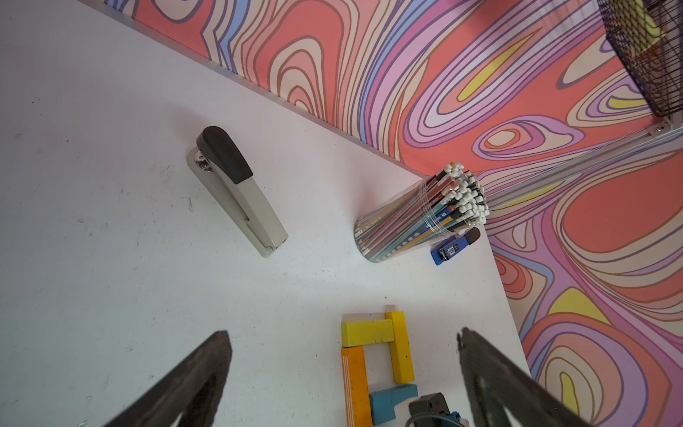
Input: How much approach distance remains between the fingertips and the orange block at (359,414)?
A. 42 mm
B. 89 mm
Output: B. 89 mm
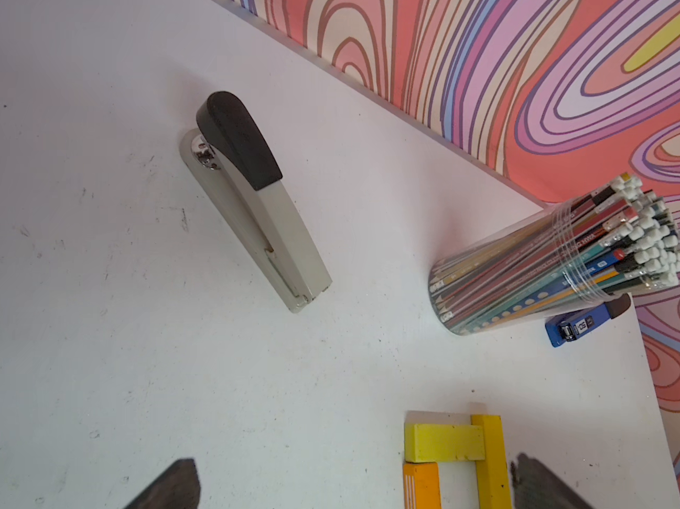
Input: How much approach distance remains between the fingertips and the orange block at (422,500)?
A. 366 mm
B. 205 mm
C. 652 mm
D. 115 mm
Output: D. 115 mm
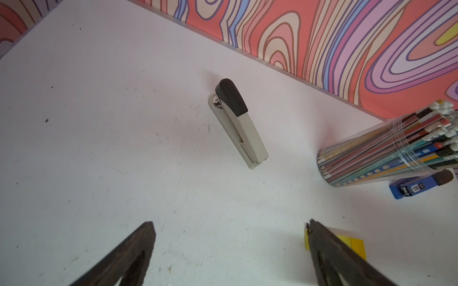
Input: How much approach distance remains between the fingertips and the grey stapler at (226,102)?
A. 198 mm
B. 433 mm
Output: A. 198 mm
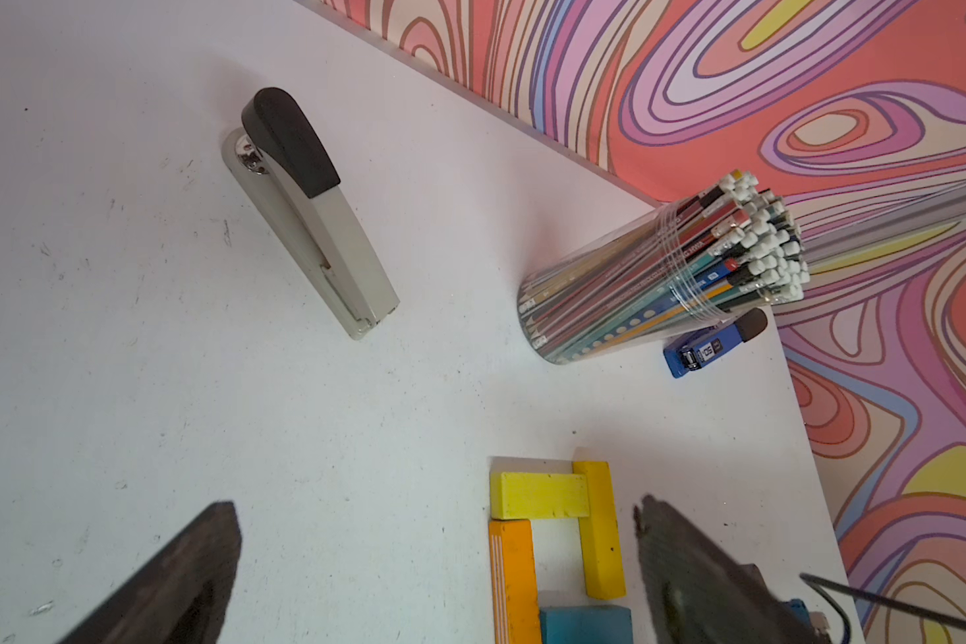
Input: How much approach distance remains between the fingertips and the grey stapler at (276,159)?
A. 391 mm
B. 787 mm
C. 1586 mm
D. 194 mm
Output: D. 194 mm
